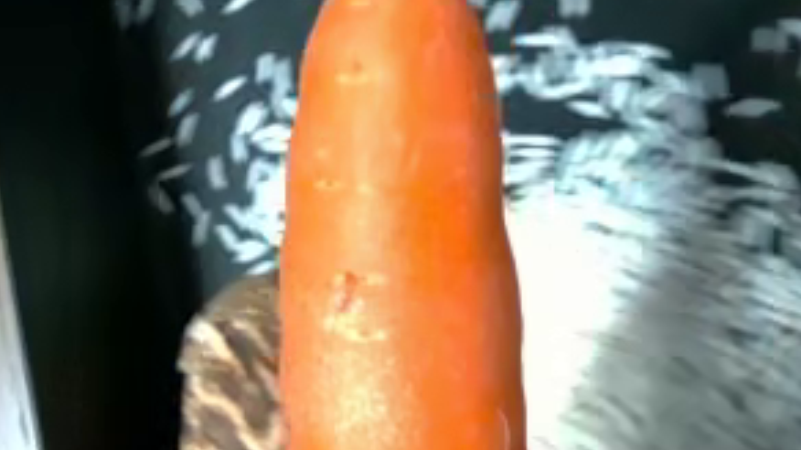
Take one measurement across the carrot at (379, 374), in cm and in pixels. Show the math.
Real span ≈ 2.3 cm
Endpoints: (281, 379), (519, 369)
Apparent span = sqrt((519 - 281)^2 + (379 - 369)^2) = 238 px
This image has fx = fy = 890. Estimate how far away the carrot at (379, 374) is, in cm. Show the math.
Distance = focal length * real span / apparent span = 890 * 2.3 / 238 = 8.6 cm
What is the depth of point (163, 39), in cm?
18.4
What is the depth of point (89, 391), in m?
0.181
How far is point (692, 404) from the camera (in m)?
0.176
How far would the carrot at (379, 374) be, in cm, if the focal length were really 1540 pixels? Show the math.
Distance = focal length * real span / apparent span = 1540 * 2.3 / 238 = 14.9 cm
